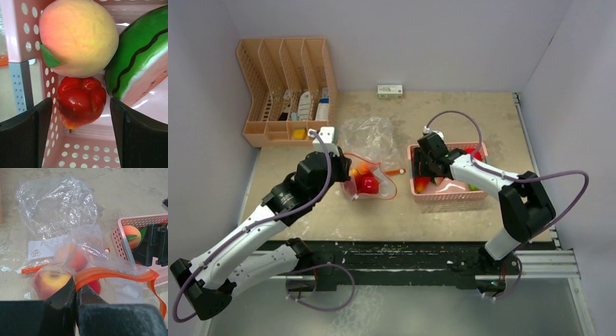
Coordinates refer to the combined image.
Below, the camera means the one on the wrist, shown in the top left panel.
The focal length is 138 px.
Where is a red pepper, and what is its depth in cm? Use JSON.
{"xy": [81, 100], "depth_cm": 14.2}
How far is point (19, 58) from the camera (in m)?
0.110
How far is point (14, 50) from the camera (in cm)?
10.7
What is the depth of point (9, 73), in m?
0.207
